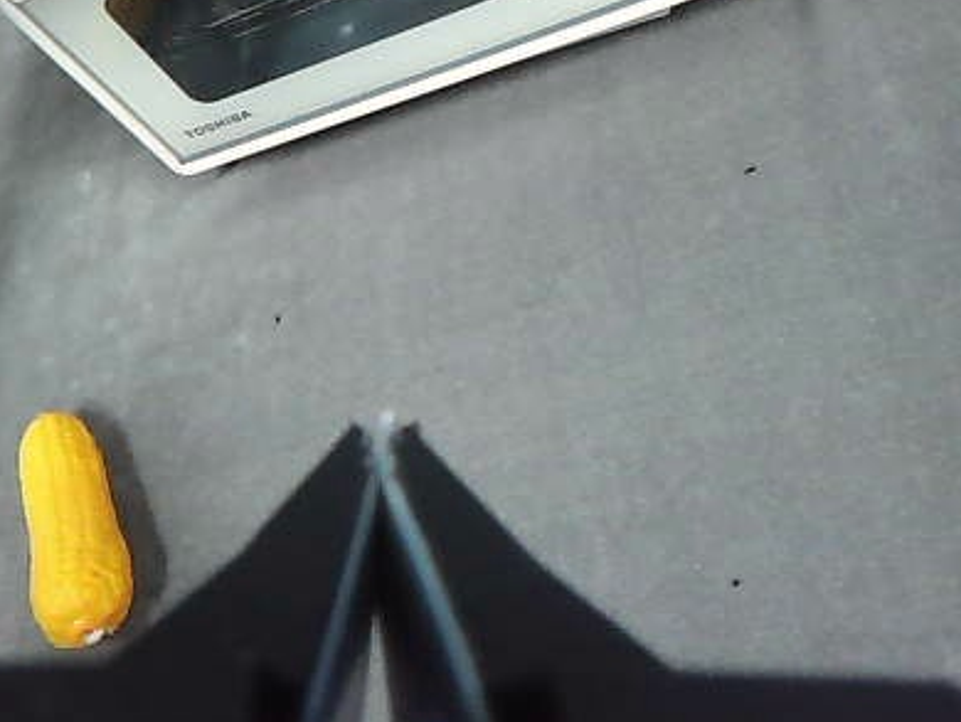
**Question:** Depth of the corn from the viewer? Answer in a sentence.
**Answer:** Seen from the camera, the corn lies at a depth of 0.504 m.

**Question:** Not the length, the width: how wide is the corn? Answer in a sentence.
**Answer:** Measured across, the corn comes to 0.041 m.

